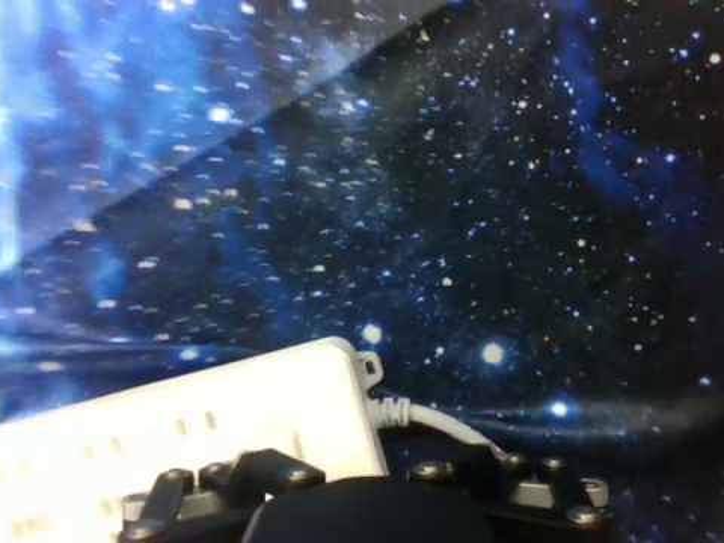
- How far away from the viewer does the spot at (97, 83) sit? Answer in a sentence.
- The distance from the camera to the spot at (97, 83) is 31.4 centimeters.
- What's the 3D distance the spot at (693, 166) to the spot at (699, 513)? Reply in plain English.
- Straight-line distance, the spot at (693, 166) to the spot at (699, 513): 15.7 centimeters.
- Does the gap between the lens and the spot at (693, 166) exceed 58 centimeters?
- No.
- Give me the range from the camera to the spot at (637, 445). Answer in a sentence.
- From the viewpoint of this photo, the spot at (637, 445) is 30.8 centimeters away.
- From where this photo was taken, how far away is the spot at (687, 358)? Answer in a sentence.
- From the lens, the spot at (687, 358) is about 30.4 centimeters away.
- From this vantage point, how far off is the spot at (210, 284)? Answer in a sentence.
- The estimated depth of the spot at (210, 284) from the camera is 31.8 centimeters.
